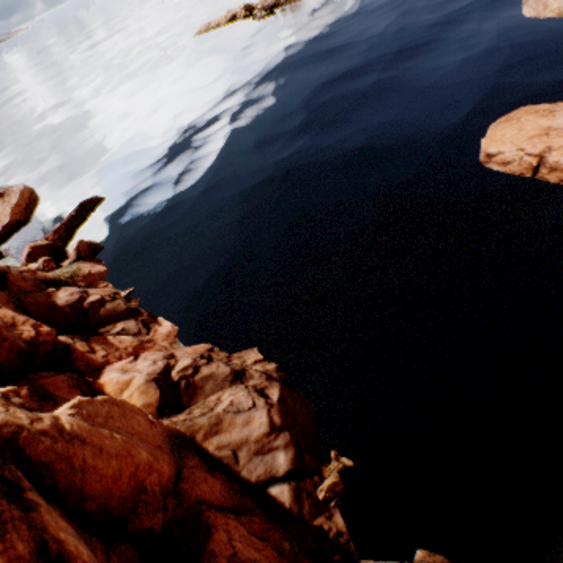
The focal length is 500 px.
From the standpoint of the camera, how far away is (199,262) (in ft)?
52.0

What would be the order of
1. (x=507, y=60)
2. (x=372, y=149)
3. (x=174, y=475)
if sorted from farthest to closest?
(x=507, y=60) → (x=372, y=149) → (x=174, y=475)

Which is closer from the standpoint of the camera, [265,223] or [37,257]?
[265,223]

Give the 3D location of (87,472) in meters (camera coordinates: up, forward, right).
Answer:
(-2.20, 6.04, -2.29)

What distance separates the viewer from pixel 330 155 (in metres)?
17.9

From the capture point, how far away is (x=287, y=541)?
310 inches

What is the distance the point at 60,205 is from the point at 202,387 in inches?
722

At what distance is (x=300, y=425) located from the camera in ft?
31.8

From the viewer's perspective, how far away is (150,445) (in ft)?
25.0

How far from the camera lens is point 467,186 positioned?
13.7 meters

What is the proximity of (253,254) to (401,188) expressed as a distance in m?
4.75

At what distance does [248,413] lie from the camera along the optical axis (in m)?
9.44

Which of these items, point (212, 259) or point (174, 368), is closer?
point (174, 368)

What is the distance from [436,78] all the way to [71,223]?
53.3 ft

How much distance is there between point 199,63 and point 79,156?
12.8 metres

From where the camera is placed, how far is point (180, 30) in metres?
52.7

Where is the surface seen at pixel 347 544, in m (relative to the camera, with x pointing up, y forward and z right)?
(-3.94, 8.22, 0.97)

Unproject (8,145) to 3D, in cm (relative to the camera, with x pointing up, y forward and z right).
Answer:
(1169, 4071, -2333)

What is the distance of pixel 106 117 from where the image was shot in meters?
35.3

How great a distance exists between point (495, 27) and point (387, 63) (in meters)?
4.59

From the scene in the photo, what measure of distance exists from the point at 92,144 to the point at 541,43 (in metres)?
25.3

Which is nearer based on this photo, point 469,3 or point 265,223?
point 265,223

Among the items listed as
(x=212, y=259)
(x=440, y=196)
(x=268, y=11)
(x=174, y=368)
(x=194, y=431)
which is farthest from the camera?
(x=268, y=11)
